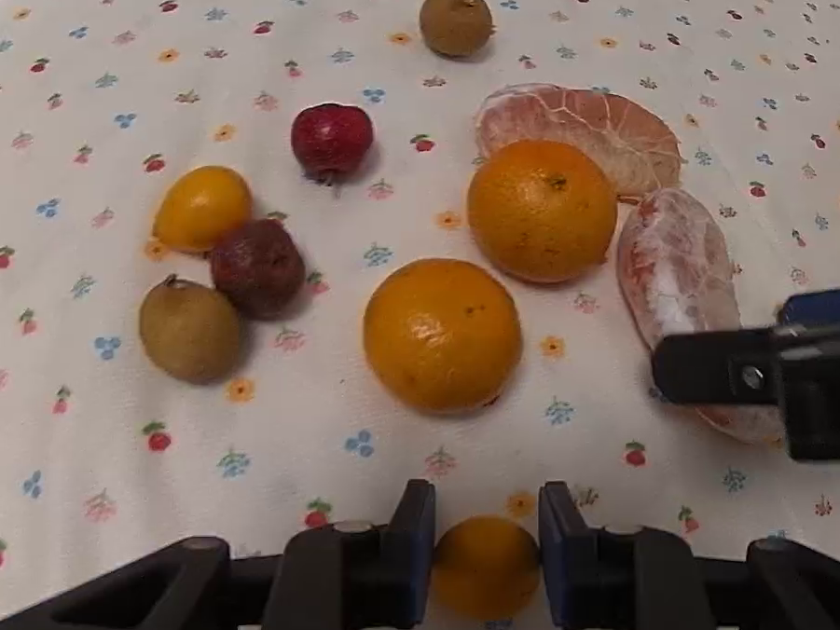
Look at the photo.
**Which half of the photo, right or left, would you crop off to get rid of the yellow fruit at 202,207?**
left

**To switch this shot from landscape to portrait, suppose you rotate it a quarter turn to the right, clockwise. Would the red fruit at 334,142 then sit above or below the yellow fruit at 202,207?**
below

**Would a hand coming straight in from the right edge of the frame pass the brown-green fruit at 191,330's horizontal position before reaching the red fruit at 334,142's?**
no

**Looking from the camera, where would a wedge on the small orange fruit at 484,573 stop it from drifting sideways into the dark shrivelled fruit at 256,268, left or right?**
left

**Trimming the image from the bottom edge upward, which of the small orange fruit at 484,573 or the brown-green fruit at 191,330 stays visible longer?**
the brown-green fruit

